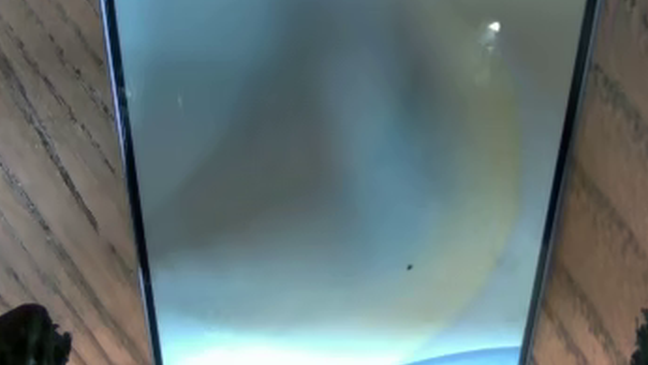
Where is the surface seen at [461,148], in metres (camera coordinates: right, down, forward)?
(0.024, -0.006, 0.106)

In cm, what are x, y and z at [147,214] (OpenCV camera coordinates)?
(-3.2, 0.6, 11.4)

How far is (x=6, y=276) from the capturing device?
0.127 metres

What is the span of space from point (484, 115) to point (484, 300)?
0.039 metres

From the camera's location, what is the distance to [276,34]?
95mm

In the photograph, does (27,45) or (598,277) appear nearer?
(27,45)

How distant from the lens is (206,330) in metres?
0.126

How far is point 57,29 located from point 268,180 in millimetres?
44

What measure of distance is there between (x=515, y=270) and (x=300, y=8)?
0.065 metres

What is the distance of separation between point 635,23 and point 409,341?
74mm

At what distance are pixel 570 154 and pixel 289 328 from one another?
64 millimetres

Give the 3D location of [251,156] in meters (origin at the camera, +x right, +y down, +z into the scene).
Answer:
(-0.012, -0.005, 0.106)

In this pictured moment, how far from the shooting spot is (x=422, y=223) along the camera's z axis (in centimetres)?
11.2

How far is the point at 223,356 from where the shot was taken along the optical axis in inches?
5.05

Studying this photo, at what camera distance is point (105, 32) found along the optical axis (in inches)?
4.00

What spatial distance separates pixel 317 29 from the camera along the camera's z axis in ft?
0.311

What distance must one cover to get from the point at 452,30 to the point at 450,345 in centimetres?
6.5

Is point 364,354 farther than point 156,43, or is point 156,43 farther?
point 364,354

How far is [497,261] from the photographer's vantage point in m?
0.117

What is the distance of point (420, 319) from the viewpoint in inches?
4.80
